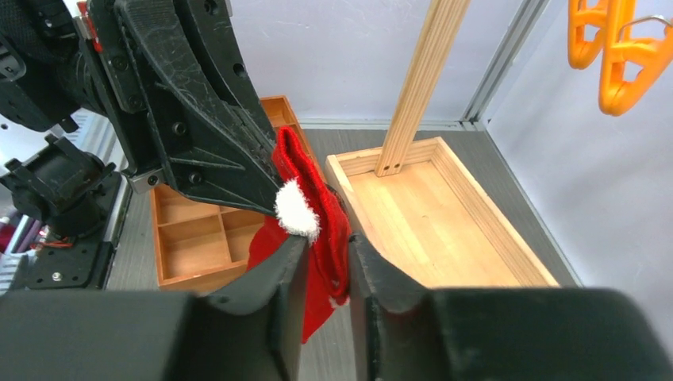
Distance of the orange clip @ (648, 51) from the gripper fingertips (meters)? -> 0.139
